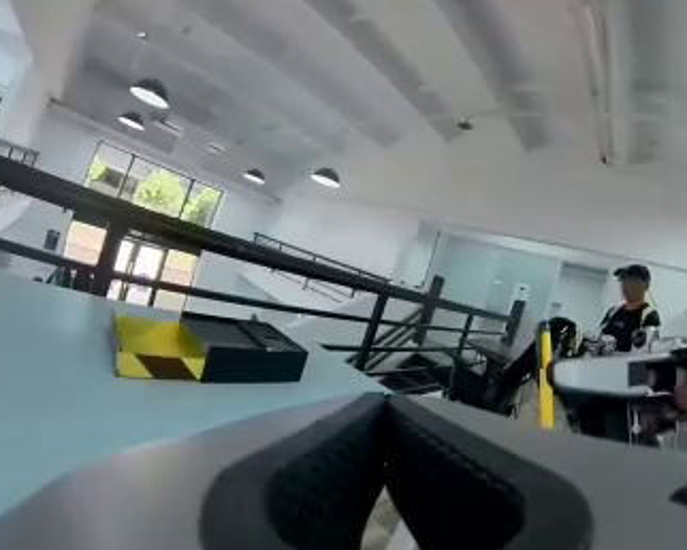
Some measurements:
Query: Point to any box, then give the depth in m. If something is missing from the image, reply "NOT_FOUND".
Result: <235, 346>, 0.63 meters
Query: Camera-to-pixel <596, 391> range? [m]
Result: 0.20 meters.
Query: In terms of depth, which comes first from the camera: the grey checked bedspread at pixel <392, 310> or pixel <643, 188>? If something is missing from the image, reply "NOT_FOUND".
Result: NOT_FOUND
